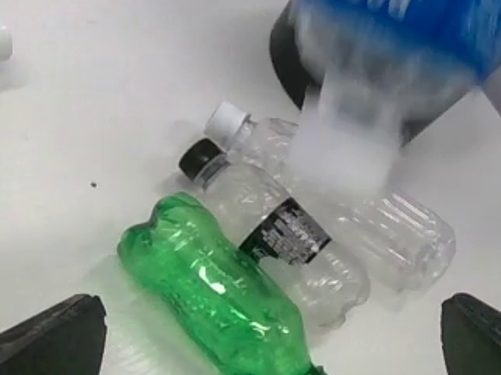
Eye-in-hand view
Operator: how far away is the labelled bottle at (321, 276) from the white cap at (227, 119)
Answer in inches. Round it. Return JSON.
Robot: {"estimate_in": 5}
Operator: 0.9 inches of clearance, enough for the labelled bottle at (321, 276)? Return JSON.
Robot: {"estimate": false}
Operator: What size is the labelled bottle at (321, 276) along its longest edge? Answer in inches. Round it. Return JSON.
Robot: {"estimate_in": 6}
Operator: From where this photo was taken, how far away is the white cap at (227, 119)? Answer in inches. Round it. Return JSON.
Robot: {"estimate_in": 17}
